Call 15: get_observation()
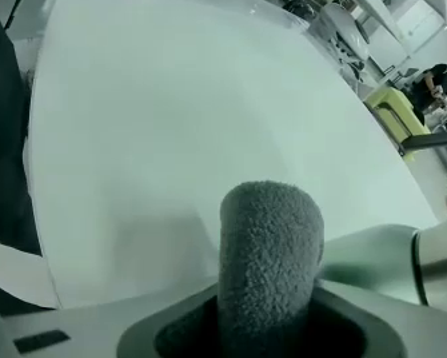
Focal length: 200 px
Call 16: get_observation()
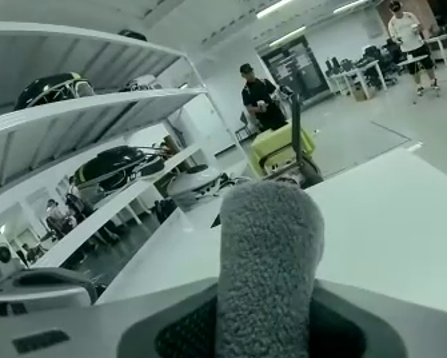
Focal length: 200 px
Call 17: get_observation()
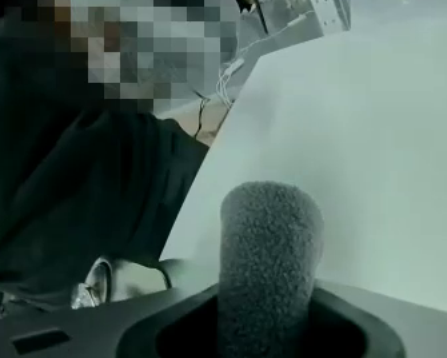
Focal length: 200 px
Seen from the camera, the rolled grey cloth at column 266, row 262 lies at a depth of 6.7 centimetres.
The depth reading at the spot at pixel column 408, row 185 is 13.5 centimetres.
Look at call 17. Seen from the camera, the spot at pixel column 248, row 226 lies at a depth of 7.4 centimetres.
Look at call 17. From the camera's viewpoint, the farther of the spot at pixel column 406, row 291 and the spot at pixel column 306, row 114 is the spot at pixel column 306, row 114.
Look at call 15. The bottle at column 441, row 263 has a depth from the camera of 5.0 centimetres.
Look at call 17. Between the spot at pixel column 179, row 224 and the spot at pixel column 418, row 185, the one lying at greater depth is the spot at pixel column 179, row 224.
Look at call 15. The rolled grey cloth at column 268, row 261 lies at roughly 6.7 centimetres from the camera.
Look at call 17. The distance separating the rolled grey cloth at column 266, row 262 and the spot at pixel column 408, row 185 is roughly 16.8 centimetres.
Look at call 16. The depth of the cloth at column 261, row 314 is 5.9 centimetres.
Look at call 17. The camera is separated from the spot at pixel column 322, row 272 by 15.4 centimetres.
